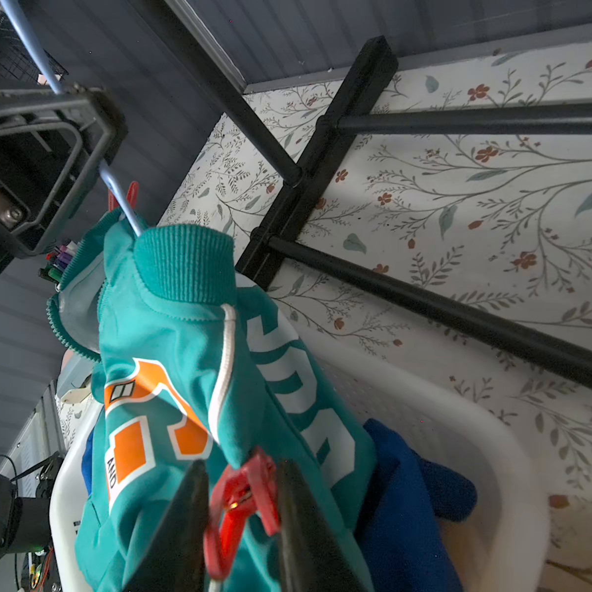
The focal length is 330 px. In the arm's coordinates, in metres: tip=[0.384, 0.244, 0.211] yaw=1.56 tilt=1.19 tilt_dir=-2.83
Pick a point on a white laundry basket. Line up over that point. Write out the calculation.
White laundry basket: pixel (497, 547)
Where the gripper would land: (253, 480)
Offset right in the image ≈ 0.043 m
Offset up in the image ≈ -0.015 m
Image right, in the arm's axes = (cos(yaw), sin(yaw)) = (cos(1.56), sin(1.56)) = (0.011, 1.000)
Image up, in the arm's axes = (-sin(yaw), cos(yaw)) = (-1.000, 0.011)
Move = offset right × image right + offset up × image up = 0.043 × (0.011, 1.000) + (-0.015) × (-1.000, 0.011) = (0.015, 0.043) m
Goal = tip + move = (0.384, 0.244) + (0.015, 0.043) = (0.399, 0.287) m
Distance to move = √(0.015² + 0.043²) = 0.046 m
Lined up to begin with (within 0.02 m)? 0.046 ≥ 0.02, so no
